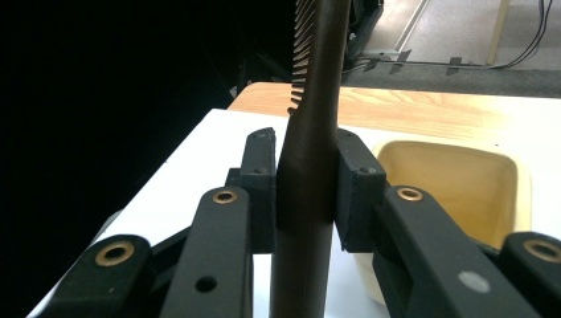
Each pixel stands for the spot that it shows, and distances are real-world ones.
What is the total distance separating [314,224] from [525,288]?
5.2 centimetres

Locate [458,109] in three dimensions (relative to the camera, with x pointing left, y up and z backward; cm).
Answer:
(-22.2, 6.1, -35.6)

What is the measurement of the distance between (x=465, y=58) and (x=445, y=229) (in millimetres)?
1661

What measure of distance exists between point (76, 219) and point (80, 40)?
1.793 feet

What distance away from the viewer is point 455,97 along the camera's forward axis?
0.37 metres

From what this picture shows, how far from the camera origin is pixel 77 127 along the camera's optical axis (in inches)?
34.34

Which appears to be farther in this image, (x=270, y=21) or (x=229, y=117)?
(x=270, y=21)

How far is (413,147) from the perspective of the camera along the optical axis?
0.617ft

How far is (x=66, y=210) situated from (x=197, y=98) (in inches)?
25.52

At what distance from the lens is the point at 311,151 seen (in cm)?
8.9

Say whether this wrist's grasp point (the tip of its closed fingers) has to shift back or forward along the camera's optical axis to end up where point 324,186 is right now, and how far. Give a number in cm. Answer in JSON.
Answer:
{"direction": "back", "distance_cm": 2.1}

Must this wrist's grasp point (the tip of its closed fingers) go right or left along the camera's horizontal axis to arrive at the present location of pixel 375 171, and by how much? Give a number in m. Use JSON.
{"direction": "right", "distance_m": 0.017}

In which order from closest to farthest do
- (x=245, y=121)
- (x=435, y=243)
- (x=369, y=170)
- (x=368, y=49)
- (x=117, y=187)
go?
(x=435, y=243), (x=369, y=170), (x=245, y=121), (x=117, y=187), (x=368, y=49)

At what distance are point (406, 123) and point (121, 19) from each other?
0.98m

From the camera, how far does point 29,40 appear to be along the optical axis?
746 mm

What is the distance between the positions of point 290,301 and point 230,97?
1.42m

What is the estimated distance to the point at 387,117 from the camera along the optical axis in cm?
38.5

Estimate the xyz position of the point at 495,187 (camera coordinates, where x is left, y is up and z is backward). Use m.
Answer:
(-0.129, -0.017, -0.171)

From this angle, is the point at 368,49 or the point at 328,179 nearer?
the point at 328,179

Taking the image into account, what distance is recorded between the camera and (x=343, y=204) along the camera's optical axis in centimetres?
8.7

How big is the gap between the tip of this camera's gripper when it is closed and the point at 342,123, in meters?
0.30

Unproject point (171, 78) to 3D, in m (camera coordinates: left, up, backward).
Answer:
(0.432, 0.317, -1.140)

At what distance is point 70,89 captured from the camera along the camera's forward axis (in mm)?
843

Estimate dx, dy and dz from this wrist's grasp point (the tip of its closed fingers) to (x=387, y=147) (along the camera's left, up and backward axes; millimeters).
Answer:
(-62, 14, -78)

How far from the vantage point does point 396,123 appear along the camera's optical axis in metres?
0.37

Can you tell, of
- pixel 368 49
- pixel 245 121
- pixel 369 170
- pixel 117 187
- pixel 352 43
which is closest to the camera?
pixel 369 170
